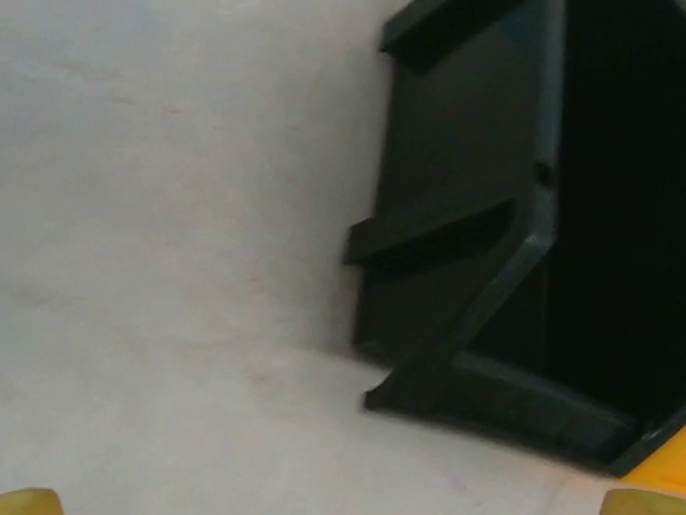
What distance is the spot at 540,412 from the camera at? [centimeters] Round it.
I'd say 19 cm.
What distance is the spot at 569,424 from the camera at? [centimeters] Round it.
I'd say 20 cm.
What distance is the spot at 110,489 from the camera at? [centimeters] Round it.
I'd say 14 cm.
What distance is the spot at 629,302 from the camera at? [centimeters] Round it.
I'd say 24 cm.
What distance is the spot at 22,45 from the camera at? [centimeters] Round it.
I'd say 16 cm.
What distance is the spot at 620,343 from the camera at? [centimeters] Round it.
I'd say 23 cm.
